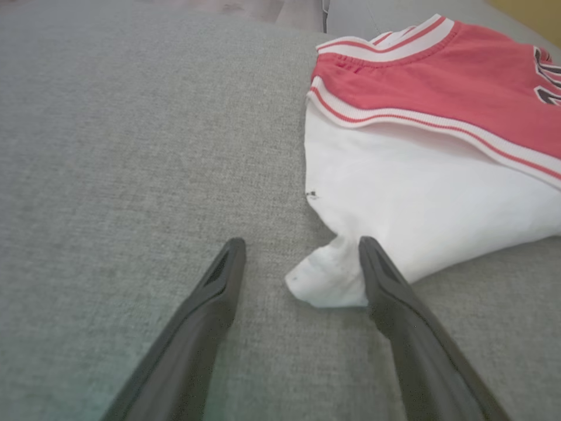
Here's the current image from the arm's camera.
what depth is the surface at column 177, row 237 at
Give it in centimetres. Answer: About 11 cm.
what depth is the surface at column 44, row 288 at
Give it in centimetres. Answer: About 9 cm.
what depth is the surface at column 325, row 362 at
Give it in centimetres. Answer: About 8 cm.
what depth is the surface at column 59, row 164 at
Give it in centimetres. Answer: About 12 cm.
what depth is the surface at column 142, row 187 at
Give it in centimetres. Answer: About 12 cm.
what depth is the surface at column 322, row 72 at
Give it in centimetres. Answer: About 18 cm.
